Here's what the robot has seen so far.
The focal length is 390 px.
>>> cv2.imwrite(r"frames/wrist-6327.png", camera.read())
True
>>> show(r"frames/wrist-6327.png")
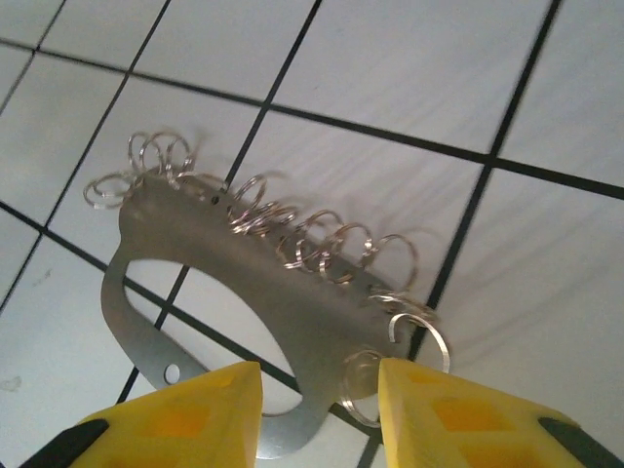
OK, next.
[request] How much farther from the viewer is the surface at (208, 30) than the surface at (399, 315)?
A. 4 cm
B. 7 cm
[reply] B.
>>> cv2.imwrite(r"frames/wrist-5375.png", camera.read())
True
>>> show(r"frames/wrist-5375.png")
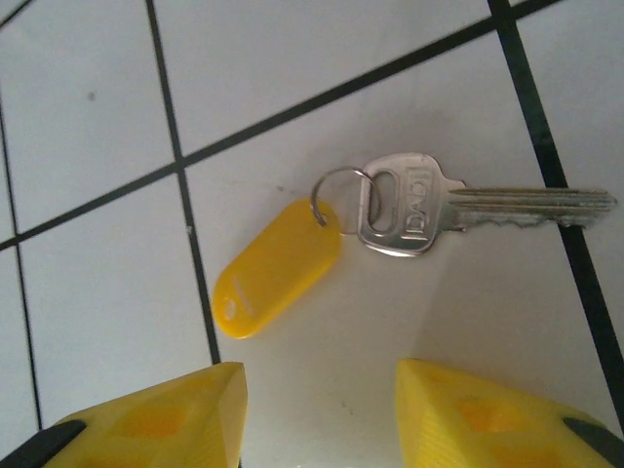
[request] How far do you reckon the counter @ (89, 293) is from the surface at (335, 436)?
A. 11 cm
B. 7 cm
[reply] A.
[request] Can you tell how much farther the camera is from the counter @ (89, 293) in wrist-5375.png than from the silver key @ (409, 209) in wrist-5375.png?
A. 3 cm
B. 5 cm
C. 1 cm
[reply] B.
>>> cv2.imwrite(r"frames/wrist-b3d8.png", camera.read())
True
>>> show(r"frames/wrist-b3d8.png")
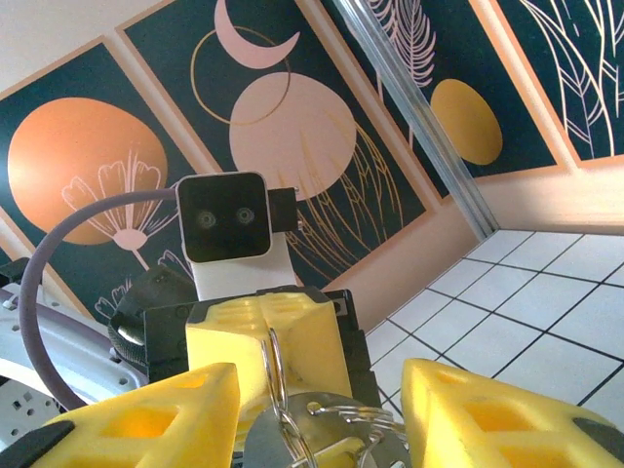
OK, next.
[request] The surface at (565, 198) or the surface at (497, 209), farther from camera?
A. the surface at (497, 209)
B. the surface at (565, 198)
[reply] A.
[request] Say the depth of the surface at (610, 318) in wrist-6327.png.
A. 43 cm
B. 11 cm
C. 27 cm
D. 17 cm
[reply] B.
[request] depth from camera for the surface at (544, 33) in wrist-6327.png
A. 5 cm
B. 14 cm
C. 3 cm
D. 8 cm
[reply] B.
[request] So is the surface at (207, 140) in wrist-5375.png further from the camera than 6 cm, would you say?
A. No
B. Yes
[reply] B.
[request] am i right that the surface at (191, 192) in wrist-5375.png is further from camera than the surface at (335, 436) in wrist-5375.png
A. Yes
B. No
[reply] A.
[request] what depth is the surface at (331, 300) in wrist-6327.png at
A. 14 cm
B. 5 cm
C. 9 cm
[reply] A.
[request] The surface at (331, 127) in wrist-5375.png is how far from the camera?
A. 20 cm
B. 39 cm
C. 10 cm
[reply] C.
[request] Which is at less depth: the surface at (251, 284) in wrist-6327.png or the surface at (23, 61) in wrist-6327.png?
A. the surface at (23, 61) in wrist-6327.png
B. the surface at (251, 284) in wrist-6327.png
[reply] B.
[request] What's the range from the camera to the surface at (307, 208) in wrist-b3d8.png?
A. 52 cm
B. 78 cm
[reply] B.
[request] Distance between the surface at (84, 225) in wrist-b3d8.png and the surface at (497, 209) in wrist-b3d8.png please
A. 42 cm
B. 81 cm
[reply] B.
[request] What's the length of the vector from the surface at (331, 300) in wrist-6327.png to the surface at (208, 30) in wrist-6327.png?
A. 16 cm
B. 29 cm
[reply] A.
